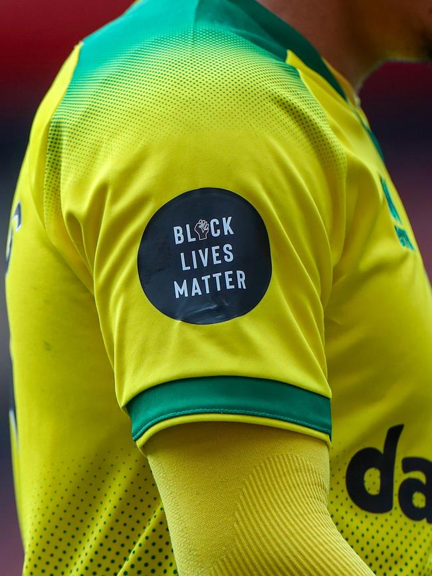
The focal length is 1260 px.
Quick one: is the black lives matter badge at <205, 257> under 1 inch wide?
No

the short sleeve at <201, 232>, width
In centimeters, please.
17.6 centimeters

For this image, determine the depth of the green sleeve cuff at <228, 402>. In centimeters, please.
74.6 centimeters

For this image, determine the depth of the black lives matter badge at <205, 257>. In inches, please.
30.2 inches

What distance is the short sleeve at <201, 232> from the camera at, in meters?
0.768 meters

